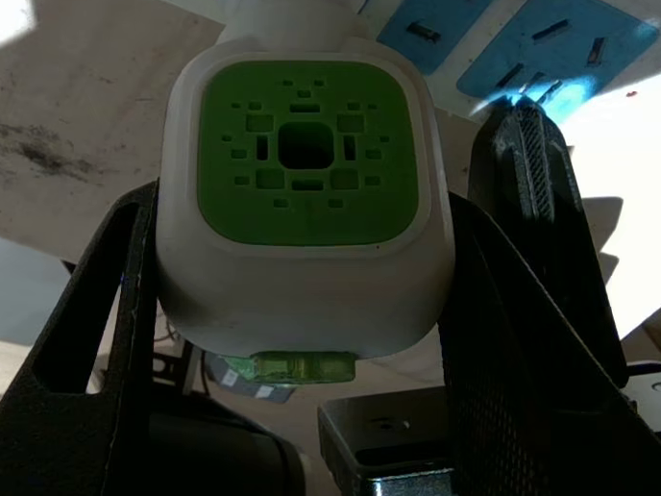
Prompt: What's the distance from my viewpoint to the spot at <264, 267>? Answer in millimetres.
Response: About 98 mm.

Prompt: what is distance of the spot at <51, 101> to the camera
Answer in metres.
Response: 0.186 m from the camera.

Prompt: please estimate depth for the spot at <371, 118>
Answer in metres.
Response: The spot at <371, 118> sits about 0.111 m away.

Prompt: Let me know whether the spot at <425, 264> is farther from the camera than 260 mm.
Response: no

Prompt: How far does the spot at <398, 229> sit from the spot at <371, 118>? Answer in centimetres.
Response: Around 2.1 cm.

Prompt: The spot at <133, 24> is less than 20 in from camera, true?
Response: yes

